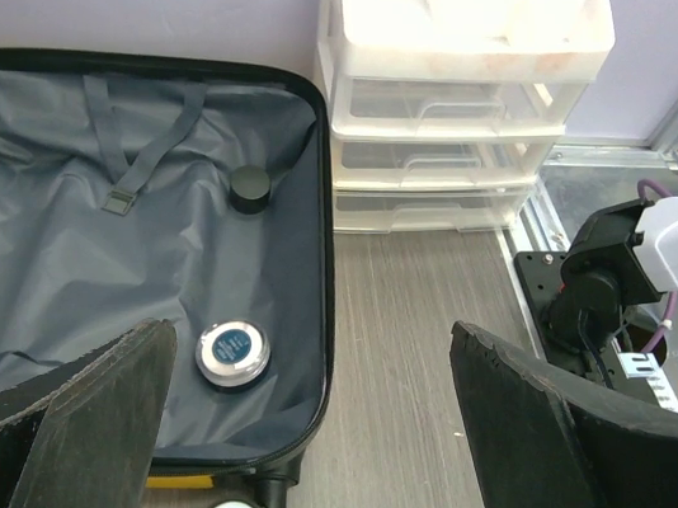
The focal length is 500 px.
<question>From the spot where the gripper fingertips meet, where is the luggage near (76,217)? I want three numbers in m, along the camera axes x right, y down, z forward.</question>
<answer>[-0.251, -0.073, 0.365]</answer>
